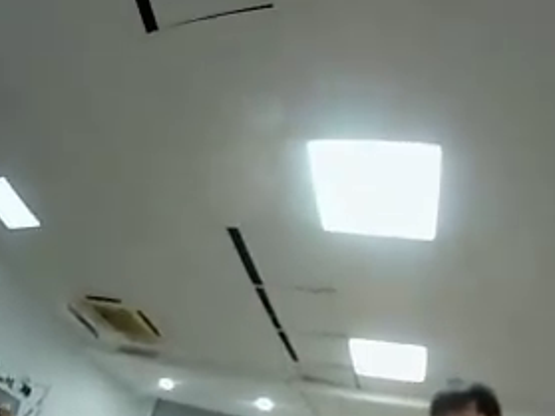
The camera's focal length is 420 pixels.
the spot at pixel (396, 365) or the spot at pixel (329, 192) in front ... the spot at pixel (329, 192)
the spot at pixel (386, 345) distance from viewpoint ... 296 cm
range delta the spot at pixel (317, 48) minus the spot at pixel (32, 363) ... -257 cm
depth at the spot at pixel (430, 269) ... 225 cm
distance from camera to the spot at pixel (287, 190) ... 218 cm
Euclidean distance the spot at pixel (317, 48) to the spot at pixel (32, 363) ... 456 cm
